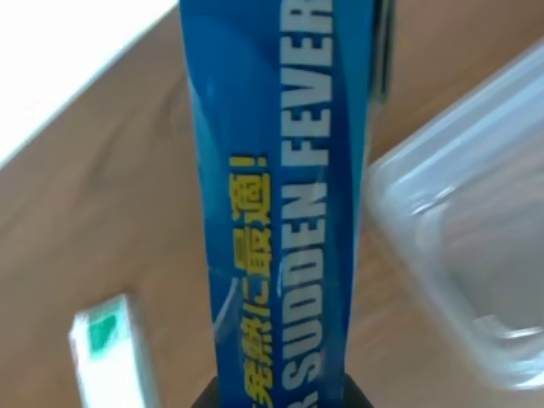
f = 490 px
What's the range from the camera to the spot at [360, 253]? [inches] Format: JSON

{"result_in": 14.0}

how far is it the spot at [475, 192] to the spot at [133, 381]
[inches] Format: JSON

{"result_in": 11.2}

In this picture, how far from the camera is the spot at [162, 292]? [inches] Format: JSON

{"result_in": 16.0}

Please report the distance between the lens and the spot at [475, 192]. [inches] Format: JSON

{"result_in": 13.3}

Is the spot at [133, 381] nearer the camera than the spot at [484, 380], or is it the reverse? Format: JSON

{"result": "spot at [484, 380]"}

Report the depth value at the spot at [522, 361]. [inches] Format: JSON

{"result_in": 11.8}

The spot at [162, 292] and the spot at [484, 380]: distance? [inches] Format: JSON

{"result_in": 9.8}

